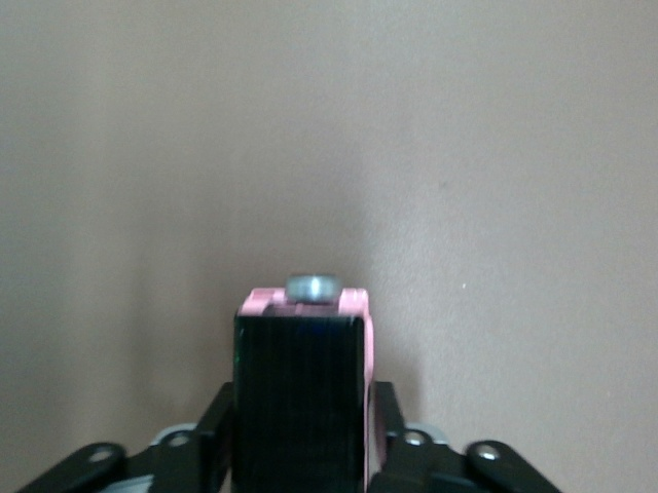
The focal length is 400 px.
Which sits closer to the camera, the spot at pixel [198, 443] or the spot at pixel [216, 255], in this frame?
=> spot at pixel [198, 443]
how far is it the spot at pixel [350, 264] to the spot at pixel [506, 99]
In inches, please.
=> 4.1
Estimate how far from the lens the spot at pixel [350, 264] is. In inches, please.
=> 7.0
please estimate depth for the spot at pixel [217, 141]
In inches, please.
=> 7.2
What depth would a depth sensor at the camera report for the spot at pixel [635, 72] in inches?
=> 7.1
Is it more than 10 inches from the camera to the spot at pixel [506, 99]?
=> No.
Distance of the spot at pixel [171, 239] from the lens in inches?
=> 7.1
